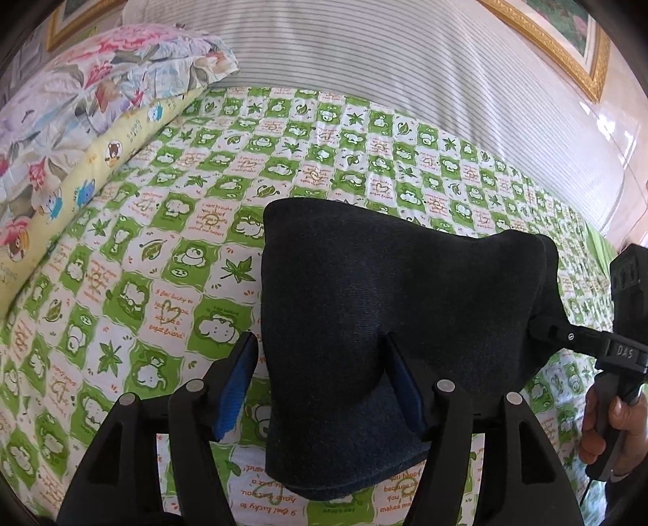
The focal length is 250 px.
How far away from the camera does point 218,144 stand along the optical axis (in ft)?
0.889

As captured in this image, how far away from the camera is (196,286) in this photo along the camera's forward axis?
16.2 cm

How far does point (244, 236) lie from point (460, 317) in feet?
0.545

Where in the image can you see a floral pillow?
(101,93)

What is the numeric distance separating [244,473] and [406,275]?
0.139 meters

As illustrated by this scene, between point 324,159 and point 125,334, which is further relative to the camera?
point 324,159

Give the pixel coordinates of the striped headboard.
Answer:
(365, 53)

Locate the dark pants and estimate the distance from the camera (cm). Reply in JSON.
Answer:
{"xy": [389, 324], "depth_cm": 11.3}

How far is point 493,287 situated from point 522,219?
29.7 cm

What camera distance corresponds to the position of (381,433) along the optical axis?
0.285 ft

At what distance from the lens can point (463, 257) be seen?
138mm

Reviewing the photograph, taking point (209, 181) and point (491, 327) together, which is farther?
point (209, 181)

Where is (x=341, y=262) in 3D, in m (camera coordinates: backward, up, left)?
(-0.116, 0.004, -0.010)

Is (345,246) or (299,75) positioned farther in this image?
(299,75)

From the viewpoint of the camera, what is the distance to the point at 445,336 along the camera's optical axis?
0.387 ft

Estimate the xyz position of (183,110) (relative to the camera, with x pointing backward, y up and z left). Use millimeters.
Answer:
(-318, 274, 230)

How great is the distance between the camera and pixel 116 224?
0.177m

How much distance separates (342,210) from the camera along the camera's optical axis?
0.446 feet

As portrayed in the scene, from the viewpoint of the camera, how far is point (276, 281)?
0.119 metres

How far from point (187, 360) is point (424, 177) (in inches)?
13.17
